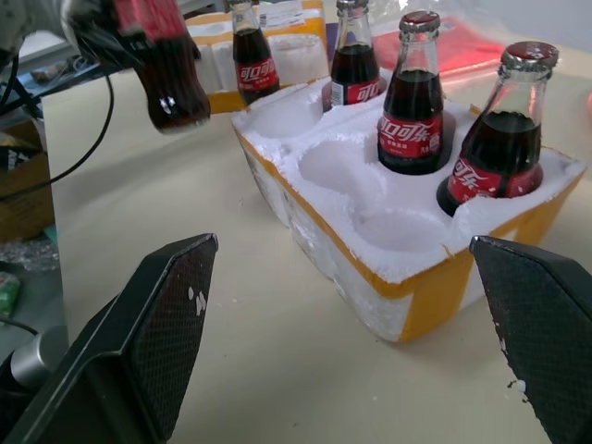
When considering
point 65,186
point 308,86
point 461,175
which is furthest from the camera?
point 65,186

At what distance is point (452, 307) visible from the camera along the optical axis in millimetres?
258

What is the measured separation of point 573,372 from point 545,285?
0.051ft

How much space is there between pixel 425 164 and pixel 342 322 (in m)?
0.14

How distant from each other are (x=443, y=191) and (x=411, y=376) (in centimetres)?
13.3

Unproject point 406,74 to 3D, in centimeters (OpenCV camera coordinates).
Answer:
(8.3, -10.6, 26.1)

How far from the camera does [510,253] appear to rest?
83 mm

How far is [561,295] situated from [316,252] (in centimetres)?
23.2

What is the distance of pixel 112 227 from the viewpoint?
0.42 m

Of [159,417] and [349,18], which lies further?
[349,18]

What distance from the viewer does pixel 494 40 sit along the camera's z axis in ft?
1.91

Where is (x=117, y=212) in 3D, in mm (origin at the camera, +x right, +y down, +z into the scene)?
(-209, -11, 437)

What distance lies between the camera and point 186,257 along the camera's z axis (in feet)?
0.26

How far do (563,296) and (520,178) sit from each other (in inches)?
7.31

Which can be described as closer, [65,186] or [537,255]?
[537,255]

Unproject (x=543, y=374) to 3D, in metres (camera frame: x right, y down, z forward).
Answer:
(0.049, 0.030, 0.070)

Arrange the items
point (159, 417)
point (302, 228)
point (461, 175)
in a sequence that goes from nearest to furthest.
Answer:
point (159, 417) < point (461, 175) < point (302, 228)

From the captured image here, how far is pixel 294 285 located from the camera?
1.045 ft

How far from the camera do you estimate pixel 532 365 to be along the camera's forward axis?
74 mm

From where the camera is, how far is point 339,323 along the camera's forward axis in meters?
0.29

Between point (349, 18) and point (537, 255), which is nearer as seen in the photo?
point (537, 255)

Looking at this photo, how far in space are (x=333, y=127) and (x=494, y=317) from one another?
0.815 ft

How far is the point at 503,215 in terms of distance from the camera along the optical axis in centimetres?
21.4
